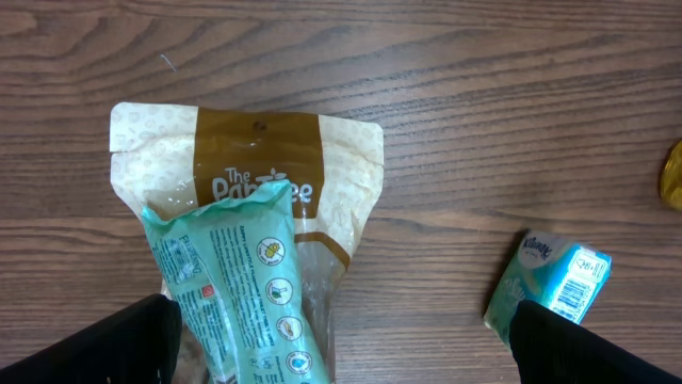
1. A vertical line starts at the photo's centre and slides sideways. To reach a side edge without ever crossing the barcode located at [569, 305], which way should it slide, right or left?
left
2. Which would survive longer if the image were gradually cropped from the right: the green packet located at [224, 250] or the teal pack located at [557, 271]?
the green packet
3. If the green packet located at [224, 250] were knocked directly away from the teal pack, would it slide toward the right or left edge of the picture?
left
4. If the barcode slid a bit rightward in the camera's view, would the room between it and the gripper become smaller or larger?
larger
